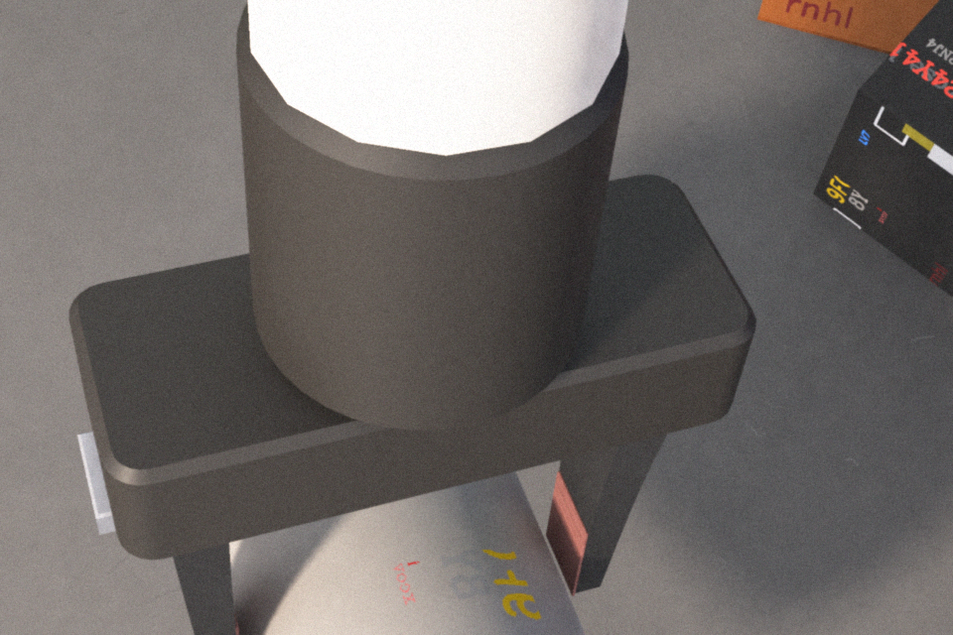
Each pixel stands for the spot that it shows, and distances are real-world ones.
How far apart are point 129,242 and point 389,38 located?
35.6 centimetres

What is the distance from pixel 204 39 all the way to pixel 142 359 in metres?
0.32

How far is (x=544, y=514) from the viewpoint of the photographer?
0.50m

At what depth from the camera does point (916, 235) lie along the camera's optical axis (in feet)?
1.66

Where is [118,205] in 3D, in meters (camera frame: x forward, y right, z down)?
(0.537, -0.123, -0.038)

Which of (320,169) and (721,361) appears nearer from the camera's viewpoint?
(320,169)

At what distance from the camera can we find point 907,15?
561 mm

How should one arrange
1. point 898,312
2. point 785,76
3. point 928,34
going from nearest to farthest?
point 928,34, point 898,312, point 785,76

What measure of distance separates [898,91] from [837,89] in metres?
0.09

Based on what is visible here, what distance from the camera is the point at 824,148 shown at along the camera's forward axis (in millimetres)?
543

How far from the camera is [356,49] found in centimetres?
19.5

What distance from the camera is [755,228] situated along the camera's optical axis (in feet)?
1.75

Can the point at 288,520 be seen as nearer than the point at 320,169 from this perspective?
No

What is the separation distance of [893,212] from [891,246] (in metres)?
0.02

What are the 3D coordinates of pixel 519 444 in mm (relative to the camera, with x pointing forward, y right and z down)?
(272, 7, 22)

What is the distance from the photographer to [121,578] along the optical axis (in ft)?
1.60

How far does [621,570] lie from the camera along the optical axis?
19.27 inches

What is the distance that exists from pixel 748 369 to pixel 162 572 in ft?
0.65

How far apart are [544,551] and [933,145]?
0.20 m

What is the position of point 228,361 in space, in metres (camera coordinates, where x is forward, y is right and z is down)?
(0.260, -0.041, 0.007)

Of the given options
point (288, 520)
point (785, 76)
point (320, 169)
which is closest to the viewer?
point (320, 169)

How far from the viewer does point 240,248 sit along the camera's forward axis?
531 mm
